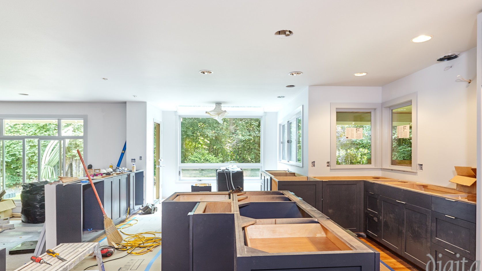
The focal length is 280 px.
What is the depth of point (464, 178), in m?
2.932
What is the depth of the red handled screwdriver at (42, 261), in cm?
214.5
